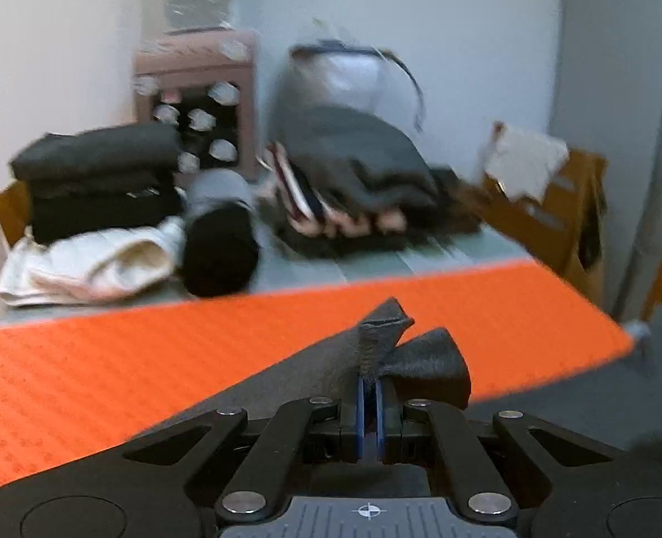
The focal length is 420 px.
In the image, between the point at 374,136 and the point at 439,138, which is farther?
the point at 439,138

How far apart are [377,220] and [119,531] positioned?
0.548m

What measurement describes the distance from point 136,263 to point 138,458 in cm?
46.9

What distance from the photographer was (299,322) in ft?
1.511

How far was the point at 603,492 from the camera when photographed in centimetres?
5.3

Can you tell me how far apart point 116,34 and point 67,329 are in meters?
0.854

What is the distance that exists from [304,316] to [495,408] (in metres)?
0.234

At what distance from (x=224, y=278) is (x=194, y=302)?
4.9 cm

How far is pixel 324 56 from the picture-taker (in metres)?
0.756

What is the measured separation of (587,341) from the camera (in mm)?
418

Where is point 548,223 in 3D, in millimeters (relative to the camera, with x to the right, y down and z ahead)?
(609, -133, 1060)

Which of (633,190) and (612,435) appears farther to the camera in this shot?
(633,190)

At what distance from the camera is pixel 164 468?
0.222 feet

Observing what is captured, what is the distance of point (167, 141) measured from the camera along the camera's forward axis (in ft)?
1.753

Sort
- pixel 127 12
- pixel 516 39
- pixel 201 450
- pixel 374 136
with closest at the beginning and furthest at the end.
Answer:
pixel 201 450
pixel 374 136
pixel 127 12
pixel 516 39

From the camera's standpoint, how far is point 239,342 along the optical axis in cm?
42.6

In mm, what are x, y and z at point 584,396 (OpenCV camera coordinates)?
(233, 118, 323)

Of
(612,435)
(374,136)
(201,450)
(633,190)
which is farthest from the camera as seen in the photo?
(633,190)

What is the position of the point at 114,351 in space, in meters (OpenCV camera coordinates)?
(-0.237, 0.086, 0.406)

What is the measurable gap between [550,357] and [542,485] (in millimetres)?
393

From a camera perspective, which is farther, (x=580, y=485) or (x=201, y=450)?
(x=201, y=450)

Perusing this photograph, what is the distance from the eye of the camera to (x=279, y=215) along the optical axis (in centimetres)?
63.4

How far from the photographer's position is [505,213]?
1.208m
